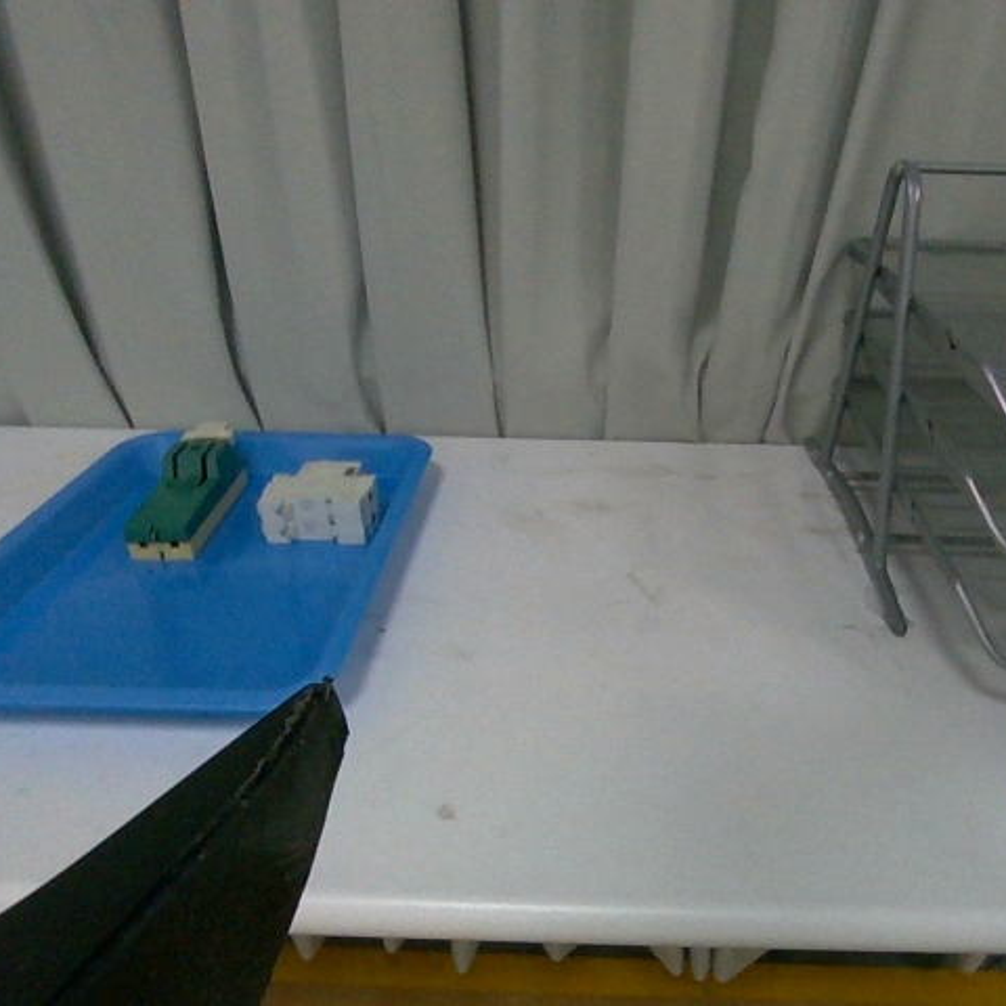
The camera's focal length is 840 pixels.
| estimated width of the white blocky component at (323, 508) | 3 inches. |
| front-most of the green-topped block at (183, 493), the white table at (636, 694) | The white table. |
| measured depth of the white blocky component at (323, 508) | 23 inches. |
